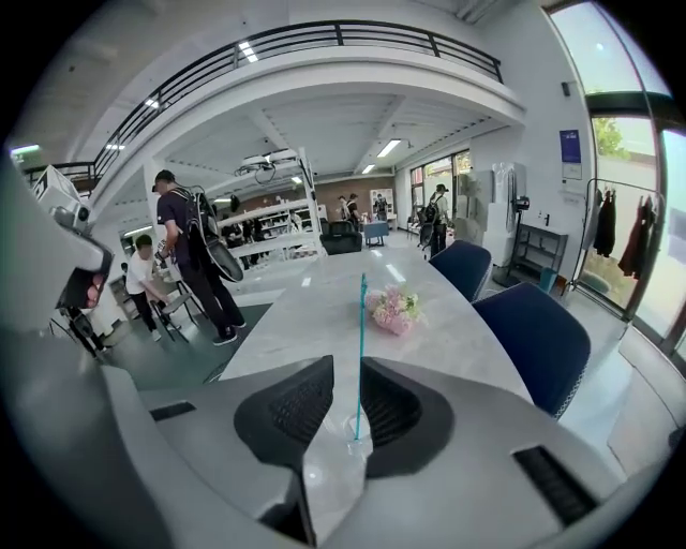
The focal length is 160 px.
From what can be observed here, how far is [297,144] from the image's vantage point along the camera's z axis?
2.946 meters

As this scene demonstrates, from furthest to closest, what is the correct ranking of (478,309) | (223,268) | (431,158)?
(431,158) → (223,268) → (478,309)

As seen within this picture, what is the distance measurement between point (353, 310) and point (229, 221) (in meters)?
2.065

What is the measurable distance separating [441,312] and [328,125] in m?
3.672

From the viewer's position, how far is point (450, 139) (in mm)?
2924

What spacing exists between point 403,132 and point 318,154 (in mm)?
2250

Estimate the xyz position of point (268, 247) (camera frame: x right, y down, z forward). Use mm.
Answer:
(-970, -368, 1878)

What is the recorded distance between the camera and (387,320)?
38.6 centimetres

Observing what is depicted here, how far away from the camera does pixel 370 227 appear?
4.679 m

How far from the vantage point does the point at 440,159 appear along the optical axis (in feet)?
12.754

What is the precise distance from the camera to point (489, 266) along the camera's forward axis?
1.762 feet

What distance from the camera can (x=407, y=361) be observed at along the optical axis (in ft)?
1.032

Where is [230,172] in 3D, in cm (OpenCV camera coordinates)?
(-310.2, -280.7, 335.3)

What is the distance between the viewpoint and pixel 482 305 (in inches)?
17.33

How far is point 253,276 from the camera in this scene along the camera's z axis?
7.725 feet

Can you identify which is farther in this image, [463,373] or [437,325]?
[437,325]

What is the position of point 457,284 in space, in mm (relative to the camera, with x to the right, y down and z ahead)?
(494, 35, 646)

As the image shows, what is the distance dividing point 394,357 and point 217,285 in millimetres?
1792

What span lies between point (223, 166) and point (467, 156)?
19.756 feet

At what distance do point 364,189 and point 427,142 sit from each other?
2.418 m

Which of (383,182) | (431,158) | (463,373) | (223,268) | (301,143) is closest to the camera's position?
(463,373)

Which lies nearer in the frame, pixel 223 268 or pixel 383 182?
pixel 223 268

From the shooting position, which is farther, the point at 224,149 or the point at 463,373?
the point at 224,149
